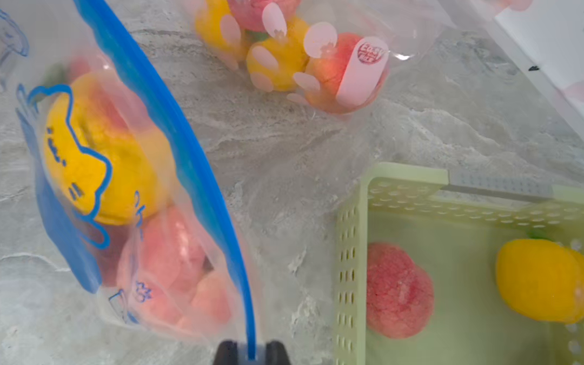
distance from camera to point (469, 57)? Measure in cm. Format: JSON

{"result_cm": 42.7}

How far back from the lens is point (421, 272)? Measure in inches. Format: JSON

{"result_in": 11.6}

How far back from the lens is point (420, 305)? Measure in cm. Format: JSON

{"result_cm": 28.6}

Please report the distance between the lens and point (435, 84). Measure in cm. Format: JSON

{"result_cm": 40.8}

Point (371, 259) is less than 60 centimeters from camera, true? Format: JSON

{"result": true}

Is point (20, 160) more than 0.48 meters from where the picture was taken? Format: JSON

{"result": false}

